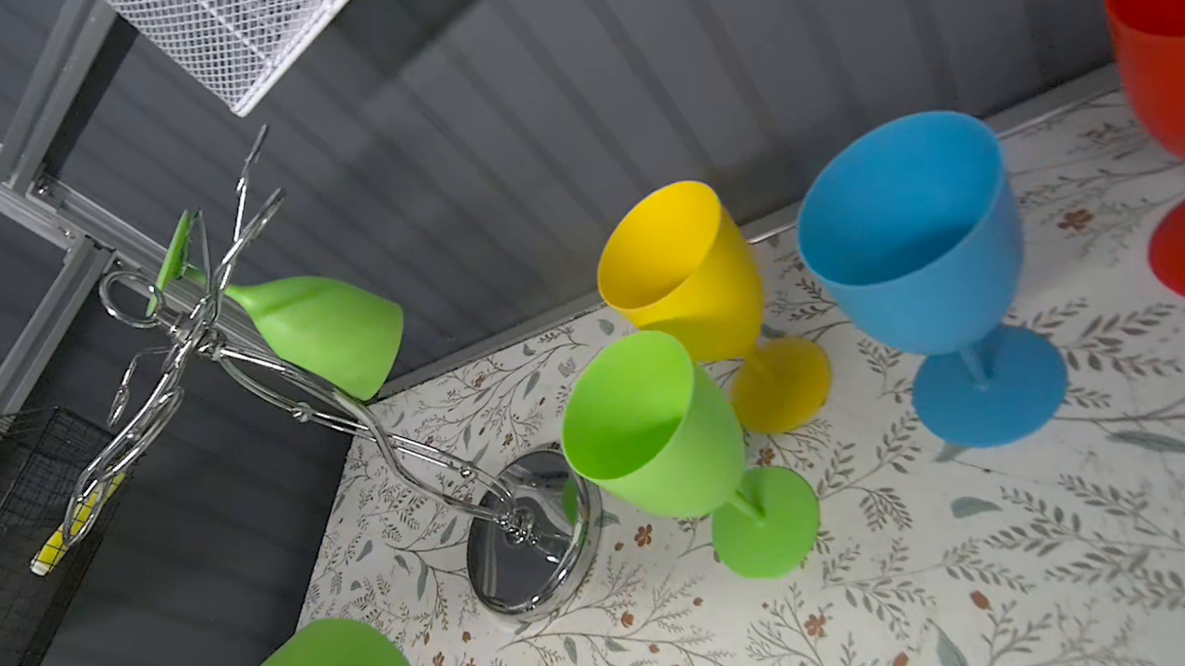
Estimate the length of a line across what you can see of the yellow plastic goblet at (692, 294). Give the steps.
Actual size ≈ 18.6 cm
Endpoints: (634, 208), (785, 431)
Apparent size = sqrt((785 - 634)^2 + (431 - 208)^2) = 269 px
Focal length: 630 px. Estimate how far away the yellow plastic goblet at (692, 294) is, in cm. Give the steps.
Depth = focal length * actual size / apparent size = 630 * 18.6 / 269 = 43.6 cm
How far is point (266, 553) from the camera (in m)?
0.82
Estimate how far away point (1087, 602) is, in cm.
29.9
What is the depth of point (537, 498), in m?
0.56
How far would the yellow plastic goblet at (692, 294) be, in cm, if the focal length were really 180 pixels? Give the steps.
Depth = focal length * actual size / apparent size = 180 * 18.6 / 269 = 12.4 cm
